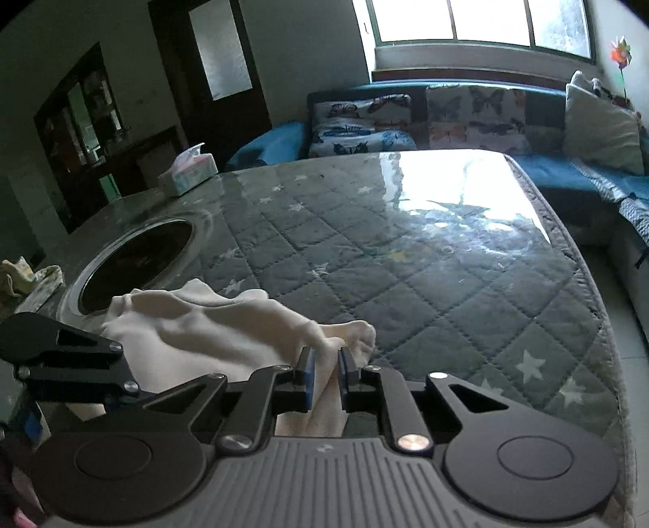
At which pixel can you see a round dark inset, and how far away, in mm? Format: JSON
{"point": [138, 260], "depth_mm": 417}
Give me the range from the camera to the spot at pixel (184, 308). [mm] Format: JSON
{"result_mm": 246}
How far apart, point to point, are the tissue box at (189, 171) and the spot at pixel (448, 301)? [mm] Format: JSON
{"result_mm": 611}
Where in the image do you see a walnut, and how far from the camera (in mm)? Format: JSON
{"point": null, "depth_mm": null}
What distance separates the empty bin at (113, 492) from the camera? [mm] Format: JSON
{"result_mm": null}
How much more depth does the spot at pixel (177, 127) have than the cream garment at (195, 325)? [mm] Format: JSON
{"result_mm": 1955}
